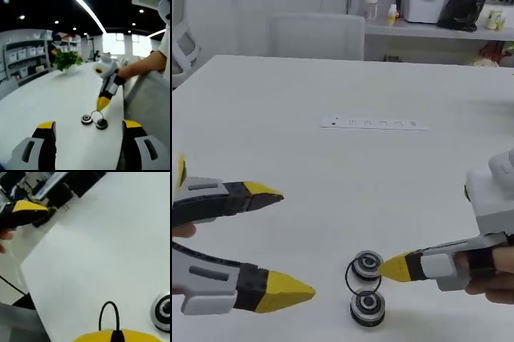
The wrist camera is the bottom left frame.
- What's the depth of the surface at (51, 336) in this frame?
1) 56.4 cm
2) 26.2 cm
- 2
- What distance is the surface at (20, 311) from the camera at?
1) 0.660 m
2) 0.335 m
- 2
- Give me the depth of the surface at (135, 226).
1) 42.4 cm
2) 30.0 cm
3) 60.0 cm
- 2
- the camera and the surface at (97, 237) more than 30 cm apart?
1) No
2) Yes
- 2
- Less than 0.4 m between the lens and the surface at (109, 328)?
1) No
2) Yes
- 2
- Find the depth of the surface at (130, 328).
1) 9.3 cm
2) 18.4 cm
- 2
